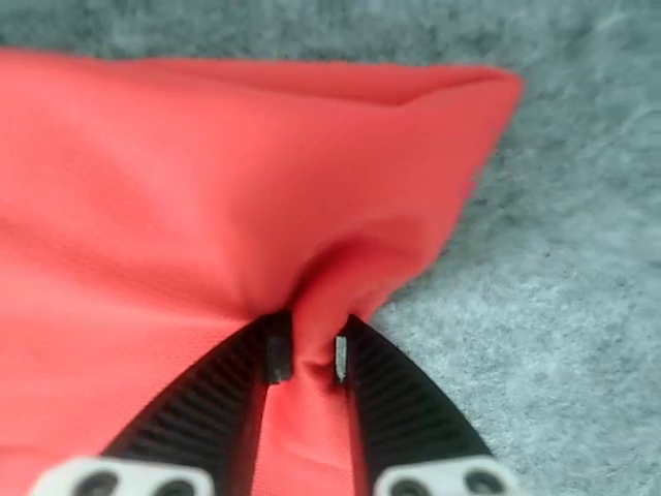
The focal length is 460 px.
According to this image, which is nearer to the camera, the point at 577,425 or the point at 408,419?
the point at 408,419

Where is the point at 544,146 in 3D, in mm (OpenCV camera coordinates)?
(41, -21, 94)

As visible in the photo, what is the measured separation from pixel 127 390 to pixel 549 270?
0.423 feet

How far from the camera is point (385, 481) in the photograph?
74mm

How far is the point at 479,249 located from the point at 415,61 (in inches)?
1.80

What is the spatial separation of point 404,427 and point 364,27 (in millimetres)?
73

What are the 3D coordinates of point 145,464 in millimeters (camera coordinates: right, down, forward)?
(-32, 35, 76)

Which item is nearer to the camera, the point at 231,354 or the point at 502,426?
the point at 231,354

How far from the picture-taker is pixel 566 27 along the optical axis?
0.08 m

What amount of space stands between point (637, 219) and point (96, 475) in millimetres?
116

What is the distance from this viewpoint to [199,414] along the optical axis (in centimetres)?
8.9

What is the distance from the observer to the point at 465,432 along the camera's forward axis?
3.39 inches

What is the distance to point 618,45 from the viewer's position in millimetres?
83

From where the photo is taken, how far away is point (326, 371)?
0.12m

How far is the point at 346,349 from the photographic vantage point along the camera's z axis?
114mm

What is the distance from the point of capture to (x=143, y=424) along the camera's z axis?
0.277 ft

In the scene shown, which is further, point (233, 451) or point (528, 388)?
point (528, 388)
